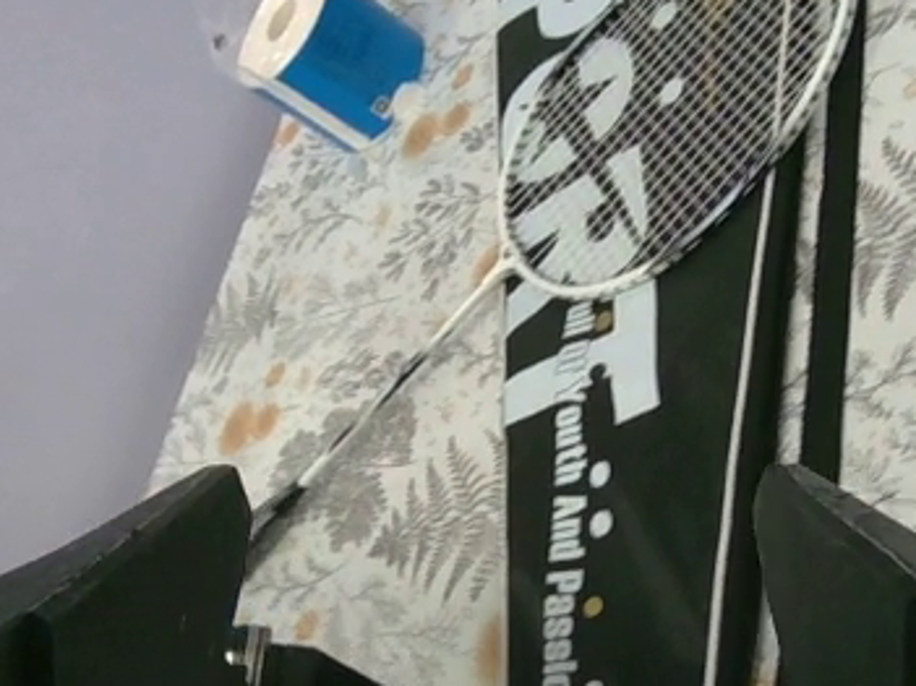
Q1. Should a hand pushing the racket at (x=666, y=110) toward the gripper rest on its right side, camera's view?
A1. yes

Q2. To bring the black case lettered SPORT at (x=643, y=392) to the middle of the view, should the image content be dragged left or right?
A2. left

